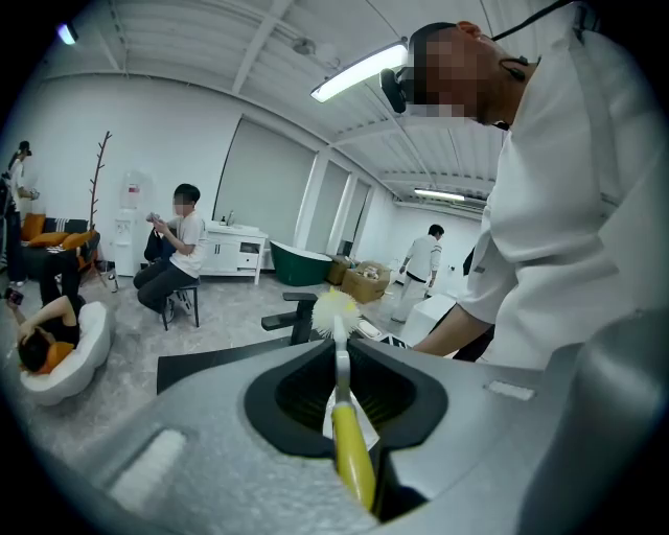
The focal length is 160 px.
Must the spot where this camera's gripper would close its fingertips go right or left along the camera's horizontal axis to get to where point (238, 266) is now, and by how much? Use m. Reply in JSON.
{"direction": "left", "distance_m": 1.429}

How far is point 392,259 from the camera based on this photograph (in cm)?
523.2

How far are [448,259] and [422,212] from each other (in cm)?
165.7

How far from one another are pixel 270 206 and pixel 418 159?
275.4 centimetres

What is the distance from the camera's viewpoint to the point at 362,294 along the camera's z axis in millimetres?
2858

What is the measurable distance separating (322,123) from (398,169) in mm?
2054

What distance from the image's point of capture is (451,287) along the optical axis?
3.880 metres

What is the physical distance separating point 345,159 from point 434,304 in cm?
339.5

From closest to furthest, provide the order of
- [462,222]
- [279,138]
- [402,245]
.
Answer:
[279,138] < [462,222] < [402,245]

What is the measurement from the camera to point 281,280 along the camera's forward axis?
2.683 m

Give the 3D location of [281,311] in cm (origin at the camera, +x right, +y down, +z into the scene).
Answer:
(-71.2, 63.1, 190.3)

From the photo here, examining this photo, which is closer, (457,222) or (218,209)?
(218,209)

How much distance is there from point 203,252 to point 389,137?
3.118 m

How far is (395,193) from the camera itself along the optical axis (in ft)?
14.921

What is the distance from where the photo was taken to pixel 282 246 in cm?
270.4

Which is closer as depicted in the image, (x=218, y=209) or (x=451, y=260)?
(x=218, y=209)

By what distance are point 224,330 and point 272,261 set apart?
69.52 inches

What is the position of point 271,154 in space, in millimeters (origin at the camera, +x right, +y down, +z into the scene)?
(-1143, -1878, 2291)

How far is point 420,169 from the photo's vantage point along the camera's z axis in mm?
2951

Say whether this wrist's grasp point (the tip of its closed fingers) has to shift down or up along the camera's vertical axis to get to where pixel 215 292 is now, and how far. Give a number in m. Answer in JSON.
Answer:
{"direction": "down", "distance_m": 0.334}

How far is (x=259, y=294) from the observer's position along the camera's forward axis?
2.106 metres

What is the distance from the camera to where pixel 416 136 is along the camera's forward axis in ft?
6.358

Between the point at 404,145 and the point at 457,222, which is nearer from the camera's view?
the point at 404,145

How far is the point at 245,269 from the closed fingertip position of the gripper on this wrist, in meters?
2.463

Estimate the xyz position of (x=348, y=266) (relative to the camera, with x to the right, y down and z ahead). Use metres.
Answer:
(0.227, 0.088, 3.218)

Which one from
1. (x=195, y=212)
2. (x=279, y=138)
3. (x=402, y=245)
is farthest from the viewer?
(x=402, y=245)

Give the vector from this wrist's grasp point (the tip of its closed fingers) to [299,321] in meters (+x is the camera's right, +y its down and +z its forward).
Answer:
(-0.116, 0.114, 0.318)
